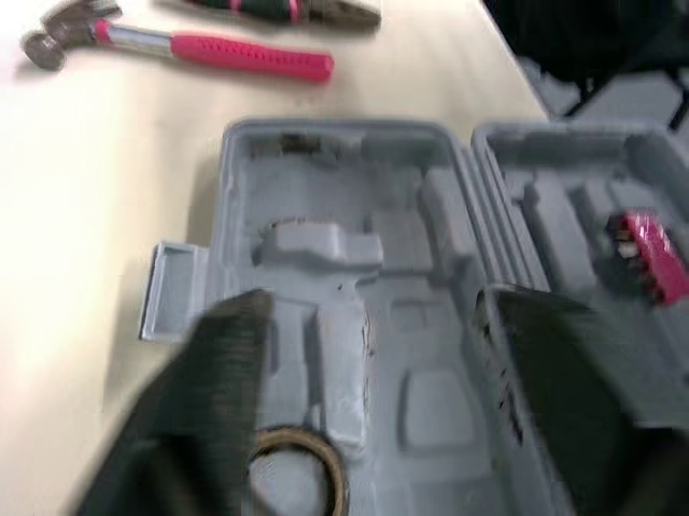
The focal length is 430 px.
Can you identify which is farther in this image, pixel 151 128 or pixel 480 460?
pixel 151 128

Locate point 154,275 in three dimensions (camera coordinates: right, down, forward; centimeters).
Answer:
(-7.0, 0.5, 15.3)

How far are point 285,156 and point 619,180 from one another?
0.178m

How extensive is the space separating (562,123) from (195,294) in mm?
205

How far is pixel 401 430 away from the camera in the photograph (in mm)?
144

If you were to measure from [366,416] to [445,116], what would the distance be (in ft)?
0.601

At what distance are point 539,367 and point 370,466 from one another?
0.260 feet

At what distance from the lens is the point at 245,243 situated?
6.81 inches

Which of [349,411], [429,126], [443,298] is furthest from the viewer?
[429,126]

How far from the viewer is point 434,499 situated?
0.446 ft

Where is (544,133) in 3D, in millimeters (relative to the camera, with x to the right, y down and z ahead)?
(106, -69, 225)

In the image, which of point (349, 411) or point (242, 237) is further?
point (242, 237)

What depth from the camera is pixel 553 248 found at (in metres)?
0.185

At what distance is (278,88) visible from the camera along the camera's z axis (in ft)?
0.819

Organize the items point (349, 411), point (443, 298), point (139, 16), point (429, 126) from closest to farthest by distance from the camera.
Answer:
1. point (349, 411)
2. point (443, 298)
3. point (429, 126)
4. point (139, 16)

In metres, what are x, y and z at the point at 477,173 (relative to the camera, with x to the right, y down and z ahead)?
(0.061, -0.042, 0.199)

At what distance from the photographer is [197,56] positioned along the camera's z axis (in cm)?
25.1

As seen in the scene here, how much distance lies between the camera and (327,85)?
255 millimetres

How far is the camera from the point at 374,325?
164 millimetres

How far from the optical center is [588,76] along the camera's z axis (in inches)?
32.39

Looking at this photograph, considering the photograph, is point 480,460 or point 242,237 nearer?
point 480,460

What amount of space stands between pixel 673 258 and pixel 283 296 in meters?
0.169

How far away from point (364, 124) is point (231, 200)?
0.256 feet
